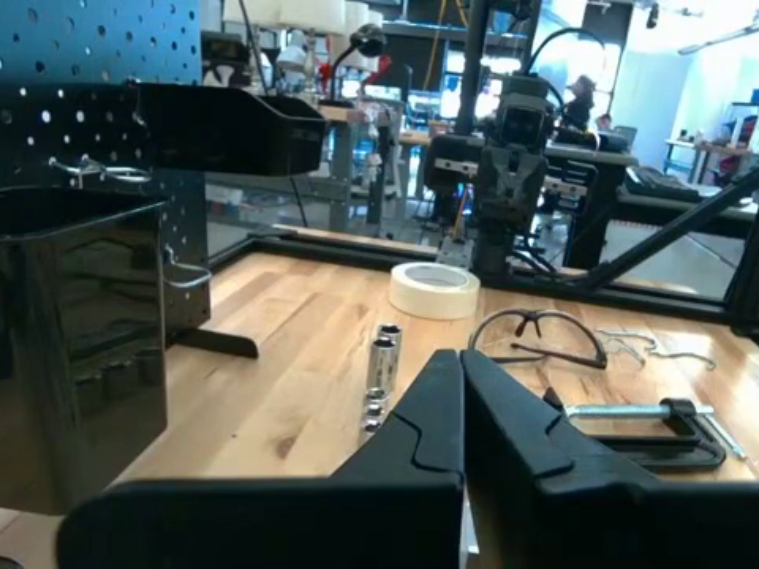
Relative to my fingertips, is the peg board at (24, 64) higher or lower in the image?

higher

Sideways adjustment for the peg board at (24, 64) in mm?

left 222 millimetres

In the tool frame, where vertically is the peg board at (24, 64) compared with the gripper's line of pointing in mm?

up 76 millimetres

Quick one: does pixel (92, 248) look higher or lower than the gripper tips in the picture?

higher

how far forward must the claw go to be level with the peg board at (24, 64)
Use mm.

roughly 198 millimetres

